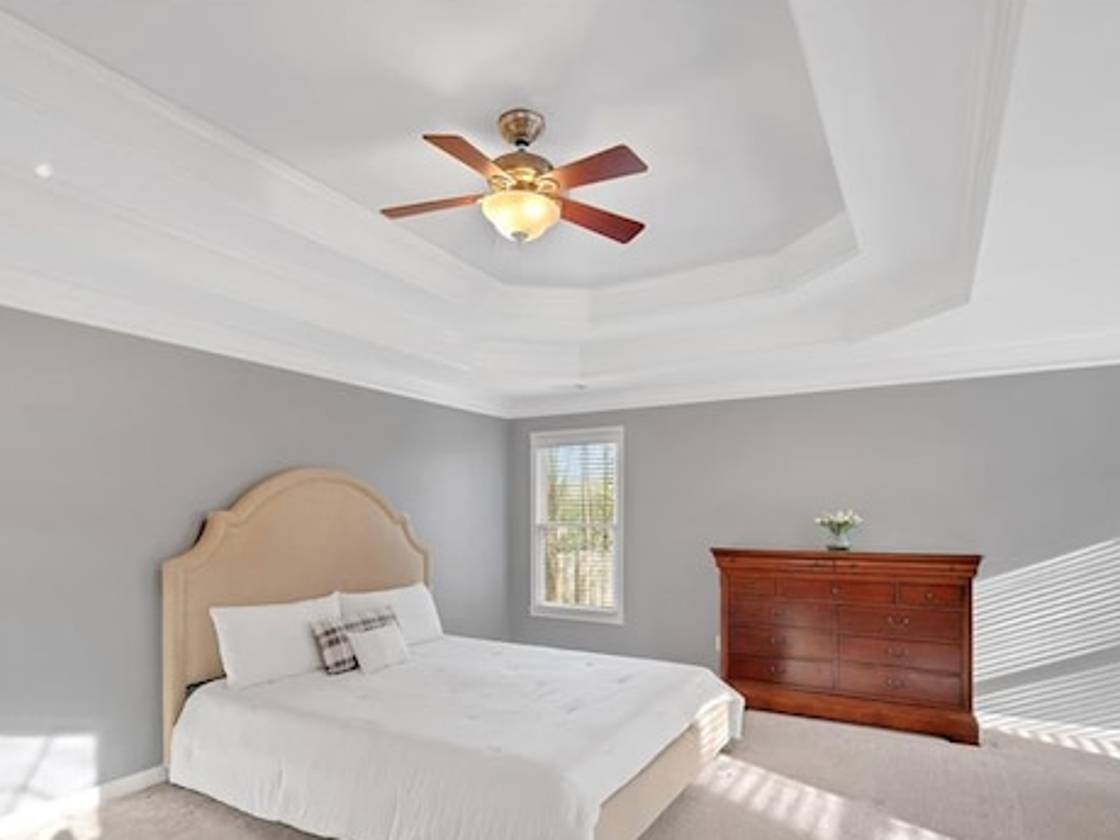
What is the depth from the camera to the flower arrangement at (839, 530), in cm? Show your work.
Opposite edges: (815, 522), (863, 522)
Actual size across the view ≈ 32.4 cm
Size in the image = 863 - 815 = 48 px
Focal length ≈ 660 px
Depth = focal length · actual size / size in the image = 660 · 32.4 / 48 = 445.5 cm
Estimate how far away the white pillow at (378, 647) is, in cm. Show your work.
Opposite edges: (354, 654), (405, 637)
Actual size across the view ≈ 30.1 cm
Size in the image = √((405 - 354)² + (654 - 637)²) = 54 px
Depth = focal length · actual size / size in the image = 660 · 30.1 / 54 = 367.9 cm
